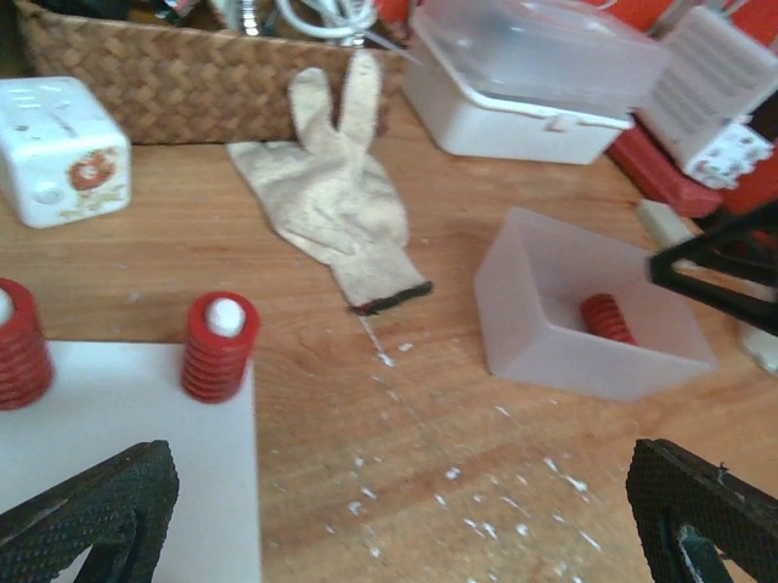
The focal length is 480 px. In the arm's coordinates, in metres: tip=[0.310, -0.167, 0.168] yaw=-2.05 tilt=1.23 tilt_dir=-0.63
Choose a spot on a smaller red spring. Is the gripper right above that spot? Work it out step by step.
Smaller red spring: at (26, 361)
Where the gripper would land: below the picture
Offset right in the picture: about -0.113 m
Offset up in the picture: about 0.064 m
Picture right, in the arm's axes = (cos(yaw), sin(yaw)) = (cos(-2.05), sin(-2.05)) = (-0.461, -0.887)
Picture up, in the arm's axes = (-sin(yaw), cos(yaw)) = (0.887, -0.461)
Move = offset right * picture right + offset up * picture up = -0.113 * (-0.461, -0.887) + 0.064 * (0.887, -0.461) = (0.109, 0.071) m
New position = tip + move = (0.310, -0.167) + (0.109, 0.071) = (0.419, -0.096) m
Distance to move = sqrt(0.109^2 + 0.071^2) = 0.130 m
Lined up (within 0.02 m)? 0.130 >= 0.02, so no
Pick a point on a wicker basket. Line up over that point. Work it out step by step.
Wicker basket: at (176, 85)
Where the gripper would land: below the picture
Offset right in the picture: about -0.121 m
Offset up in the picture: about 0.267 m
Picture right, in the arm's axes = (cos(yaw), sin(yaw)) = (cos(-2.05), sin(-2.05)) = (-0.461, -0.887)
Picture up, in the arm's axes = (-sin(yaw), cos(yaw)) = (0.887, -0.461)
Move = offset right * picture right + offset up * picture up = -0.121 * (-0.461, -0.887) + 0.267 * (0.887, -0.461) = (0.293, -0.016) m
New position = tip + move = (0.310, -0.167) + (0.293, -0.016) = (0.603, -0.183) m
Distance to move = sqrt(0.293^2 + (-0.016)^2) = 0.293 m
Lined up before moving (within 0.02 m)? 0.293 >= 0.02, so no
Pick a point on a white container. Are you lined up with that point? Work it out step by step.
White container: at (543, 264)
Where the gripper would land: below the picture
Offset right in the picture: about 0.167 m
Offset up in the picture: about 0.234 m
Picture right, in the arm's axes = (cos(yaw), sin(yaw)) = (cos(-2.05), sin(-2.05)) = (-0.461, -0.887)
Picture up, in the arm's axes = (-sin(yaw), cos(yaw)) = (0.887, -0.461)
Move = offset right * picture right + offset up * picture up = 0.167 * (-0.461, -0.887) + 0.234 * (0.887, -0.461) = (0.131, -0.256) m
New position = tip + move = (0.310, -0.167) + (0.131, -0.256) = (0.441, -0.423) m
Distance to move = sqrt(0.131^2 + (-0.256)^2) = 0.288 m
Lined up (within 0.02 m)? 0.288 >= 0.02, so no
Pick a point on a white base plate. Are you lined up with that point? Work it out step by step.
White base plate: at (117, 397)
Where the gripper would land: below the picture
Offset right in the picture: about -0.084 m
Offset up in the picture: about 0.071 m
Picture right, in the arm's axes = (cos(yaw), sin(yaw)) = (cos(-2.05), sin(-2.05)) = (-0.461, -0.887)
Picture up, in the arm's axes = (-sin(yaw), cos(yaw)) = (0.887, -0.461)
Move = offset right * picture right + offset up * picture up = -0.084 * (-0.461, -0.887) + 0.071 * (0.887, -0.461) = (0.102, 0.042) m
New position = tip + move = (0.310, -0.167) + (0.102, 0.042) = (0.412, -0.125) m
Distance to move = sqrt(0.102^2 + 0.042^2) = 0.110 m
Lined up (within 0.02 m)? 0.110 >= 0.02, so no
